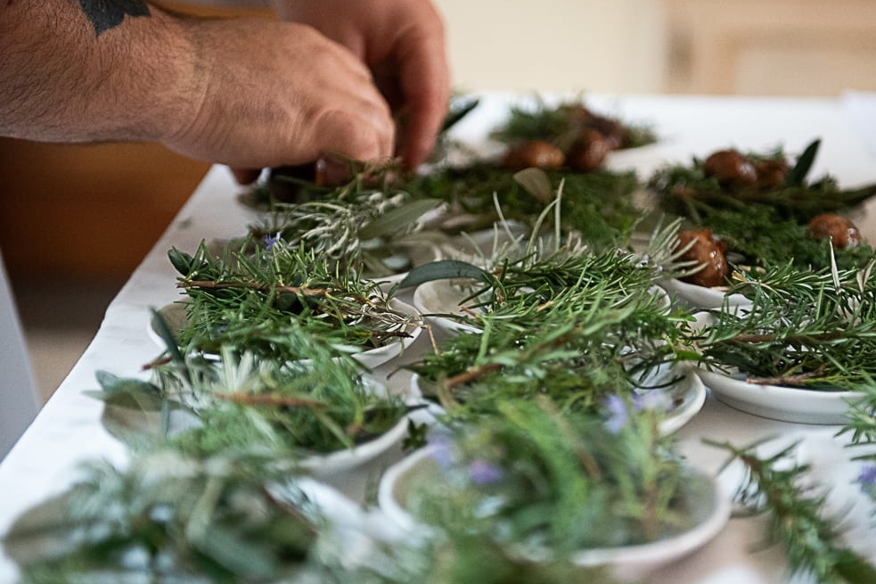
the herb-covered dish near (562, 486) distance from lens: 0.57m.
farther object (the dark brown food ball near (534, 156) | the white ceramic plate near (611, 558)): The dark brown food ball.
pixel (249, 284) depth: 0.74m.
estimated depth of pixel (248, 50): 0.98m.
